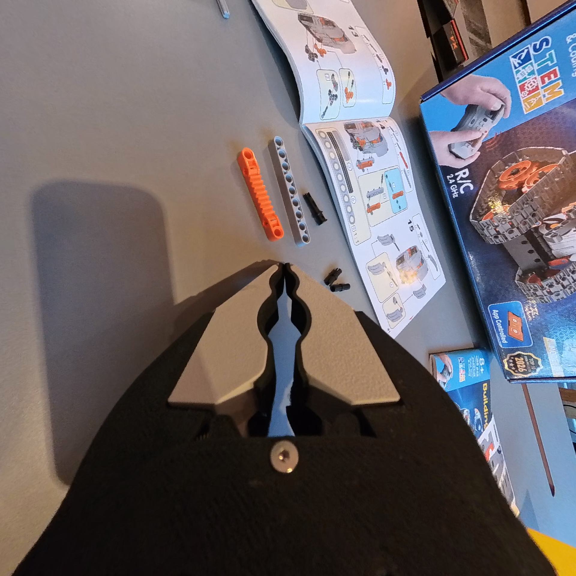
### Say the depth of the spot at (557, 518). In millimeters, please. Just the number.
383

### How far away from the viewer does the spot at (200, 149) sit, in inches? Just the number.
5.3

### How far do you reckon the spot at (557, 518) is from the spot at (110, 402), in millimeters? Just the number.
657

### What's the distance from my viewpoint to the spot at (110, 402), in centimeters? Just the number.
10.2

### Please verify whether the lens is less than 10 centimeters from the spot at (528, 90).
No.

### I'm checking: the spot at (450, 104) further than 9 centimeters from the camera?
Yes.

